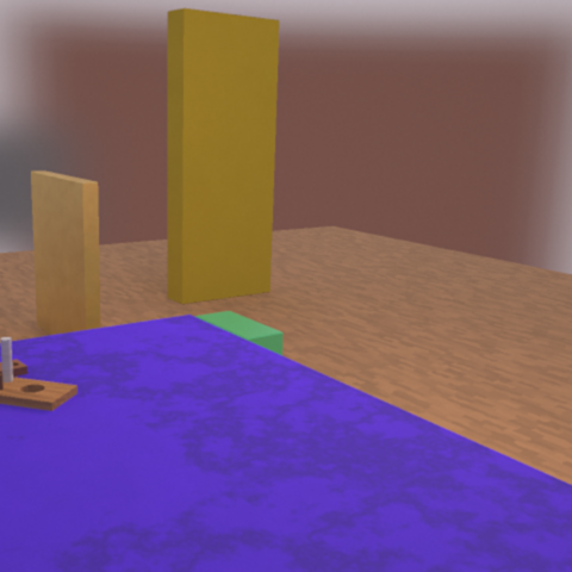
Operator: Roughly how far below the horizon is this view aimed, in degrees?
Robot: 13
